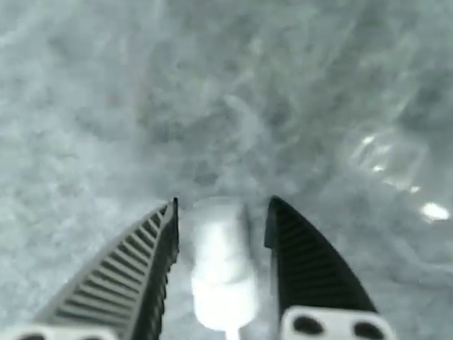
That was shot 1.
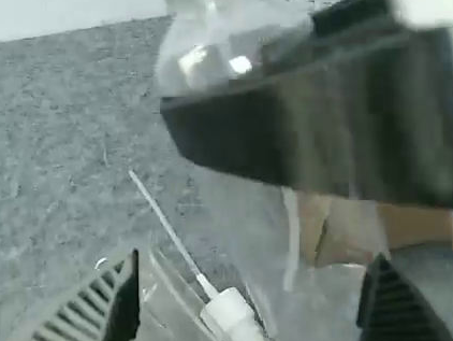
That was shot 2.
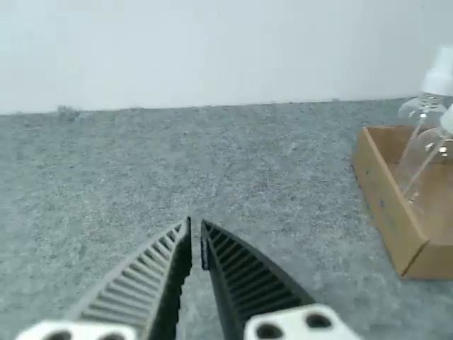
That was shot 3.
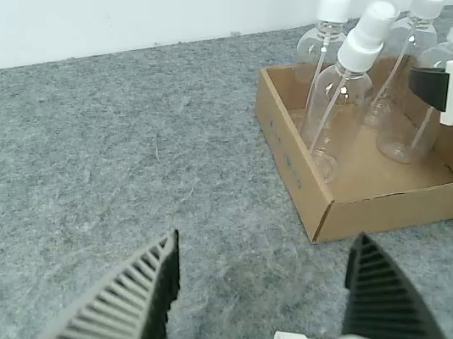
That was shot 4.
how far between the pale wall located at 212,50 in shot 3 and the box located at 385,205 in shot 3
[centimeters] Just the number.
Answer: 32.7
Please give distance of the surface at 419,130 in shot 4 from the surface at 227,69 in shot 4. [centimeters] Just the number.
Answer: 21.1
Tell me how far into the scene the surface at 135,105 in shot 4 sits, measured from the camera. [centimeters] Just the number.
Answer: 39.9
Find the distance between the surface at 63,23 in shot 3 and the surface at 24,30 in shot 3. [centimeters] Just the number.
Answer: 5.5
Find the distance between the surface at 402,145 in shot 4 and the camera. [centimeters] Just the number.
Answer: 36.5
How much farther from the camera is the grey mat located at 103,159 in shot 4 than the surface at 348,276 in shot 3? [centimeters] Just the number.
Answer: 6.3
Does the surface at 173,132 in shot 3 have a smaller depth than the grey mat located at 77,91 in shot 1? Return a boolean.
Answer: false
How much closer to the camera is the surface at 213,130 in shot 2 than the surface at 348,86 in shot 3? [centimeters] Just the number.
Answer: 44.2
